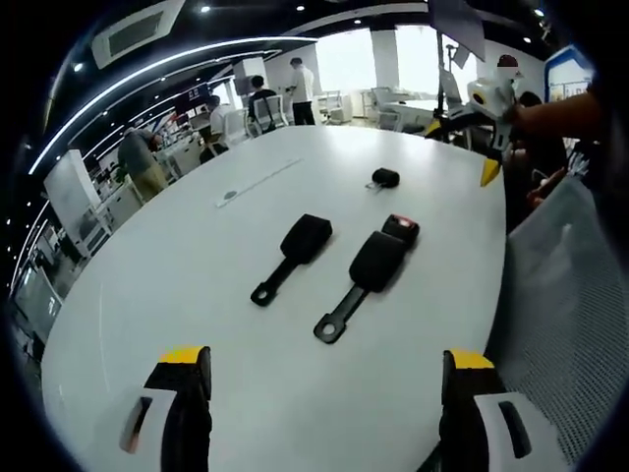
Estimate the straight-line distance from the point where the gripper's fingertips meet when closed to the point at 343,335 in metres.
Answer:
0.111

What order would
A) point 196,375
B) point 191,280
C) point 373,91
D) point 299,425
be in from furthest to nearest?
point 373,91, point 191,280, point 299,425, point 196,375

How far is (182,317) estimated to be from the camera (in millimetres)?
254

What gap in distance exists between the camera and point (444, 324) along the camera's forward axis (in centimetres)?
20.4

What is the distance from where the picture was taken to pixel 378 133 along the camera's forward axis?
0.742 m

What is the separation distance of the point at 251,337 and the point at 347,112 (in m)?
4.528

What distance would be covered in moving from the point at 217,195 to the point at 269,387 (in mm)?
509

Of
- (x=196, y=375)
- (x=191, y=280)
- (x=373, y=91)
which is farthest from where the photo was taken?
(x=373, y=91)

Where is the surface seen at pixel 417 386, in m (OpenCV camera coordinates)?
(0.095, 0.138, 0.163)

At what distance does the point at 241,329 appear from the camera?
0.772 ft

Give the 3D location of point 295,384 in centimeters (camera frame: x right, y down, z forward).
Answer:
(-3.0, 14.0, 18.4)

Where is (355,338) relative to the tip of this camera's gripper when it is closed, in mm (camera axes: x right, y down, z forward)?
(31, 38, 98)

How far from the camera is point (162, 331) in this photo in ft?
0.772

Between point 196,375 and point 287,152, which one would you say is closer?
point 196,375

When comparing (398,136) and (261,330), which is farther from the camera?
(398,136)

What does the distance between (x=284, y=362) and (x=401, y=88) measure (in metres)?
4.464

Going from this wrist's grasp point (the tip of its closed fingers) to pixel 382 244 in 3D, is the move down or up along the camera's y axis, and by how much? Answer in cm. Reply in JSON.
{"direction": "up", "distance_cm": 6.7}

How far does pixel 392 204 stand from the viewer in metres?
0.375

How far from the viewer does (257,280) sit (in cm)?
28.7

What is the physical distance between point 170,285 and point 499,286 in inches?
21.29

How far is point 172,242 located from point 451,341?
1.821 feet

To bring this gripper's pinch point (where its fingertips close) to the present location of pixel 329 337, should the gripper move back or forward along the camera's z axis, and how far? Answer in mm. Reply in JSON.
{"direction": "forward", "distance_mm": 99}

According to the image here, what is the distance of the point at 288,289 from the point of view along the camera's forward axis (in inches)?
10.67

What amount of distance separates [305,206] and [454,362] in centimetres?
36.6

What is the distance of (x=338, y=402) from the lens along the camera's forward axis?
0.545ft

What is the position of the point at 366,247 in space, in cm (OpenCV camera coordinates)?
(5.5, -0.5, 26.5)

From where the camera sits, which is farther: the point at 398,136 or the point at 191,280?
the point at 398,136
